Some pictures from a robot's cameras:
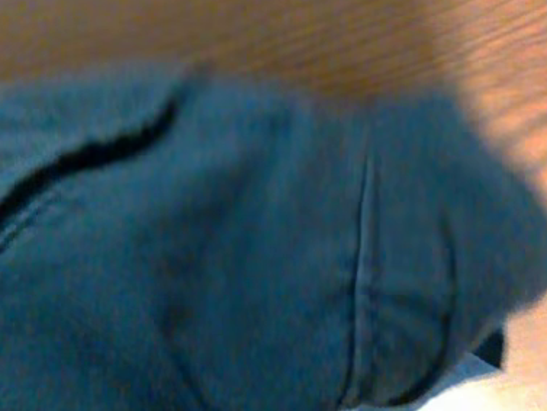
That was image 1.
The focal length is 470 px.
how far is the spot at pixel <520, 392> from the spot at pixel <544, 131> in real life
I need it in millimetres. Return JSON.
{"value_mm": 172}
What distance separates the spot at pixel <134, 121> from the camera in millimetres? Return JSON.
{"value_mm": 292}
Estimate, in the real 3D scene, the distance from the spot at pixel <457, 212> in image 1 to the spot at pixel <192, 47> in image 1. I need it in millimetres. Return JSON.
{"value_mm": 191}
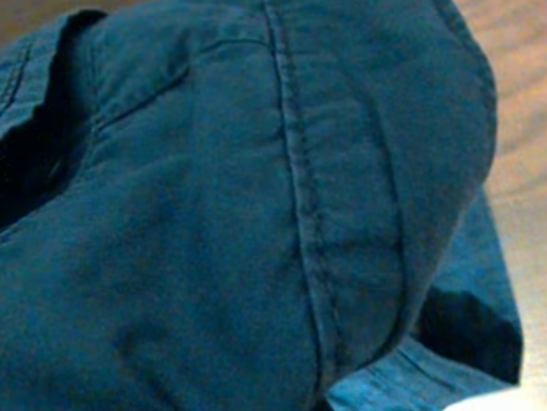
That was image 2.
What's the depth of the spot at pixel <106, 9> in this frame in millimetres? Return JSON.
{"value_mm": 200}
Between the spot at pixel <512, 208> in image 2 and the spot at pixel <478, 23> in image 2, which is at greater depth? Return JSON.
{"value": "spot at pixel <512, 208> in image 2"}
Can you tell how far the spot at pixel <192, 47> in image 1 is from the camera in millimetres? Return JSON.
{"value_mm": 285}
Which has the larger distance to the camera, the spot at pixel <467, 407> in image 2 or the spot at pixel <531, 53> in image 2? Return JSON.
{"value": "spot at pixel <467, 407> in image 2"}
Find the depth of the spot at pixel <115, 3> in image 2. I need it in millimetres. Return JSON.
{"value_mm": 199}
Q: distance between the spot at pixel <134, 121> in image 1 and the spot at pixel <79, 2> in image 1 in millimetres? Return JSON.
{"value_mm": 82}
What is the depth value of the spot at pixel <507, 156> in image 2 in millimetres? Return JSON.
{"value_mm": 212}
